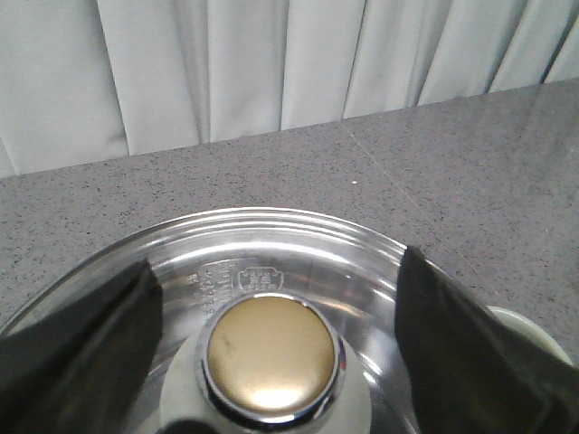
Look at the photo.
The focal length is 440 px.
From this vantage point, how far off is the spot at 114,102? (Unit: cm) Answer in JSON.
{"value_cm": 46.5}

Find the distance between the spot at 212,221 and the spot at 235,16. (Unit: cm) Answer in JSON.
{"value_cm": 29.3}

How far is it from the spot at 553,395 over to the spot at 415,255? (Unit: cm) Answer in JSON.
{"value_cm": 4.7}

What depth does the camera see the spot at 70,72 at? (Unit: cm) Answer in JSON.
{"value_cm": 42.6}

